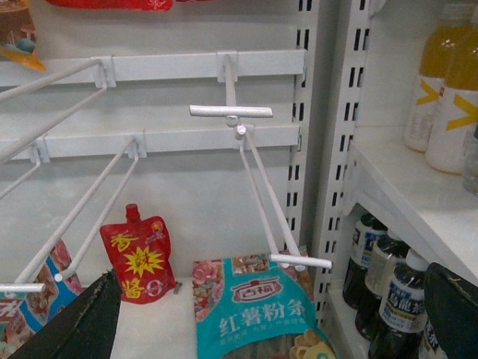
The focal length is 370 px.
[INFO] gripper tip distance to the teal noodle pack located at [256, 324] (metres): 0.437
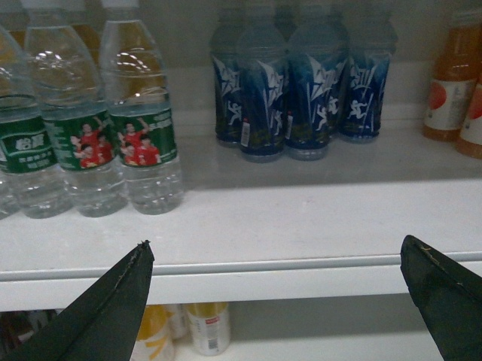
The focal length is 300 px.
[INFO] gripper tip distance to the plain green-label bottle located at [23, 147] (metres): 0.319
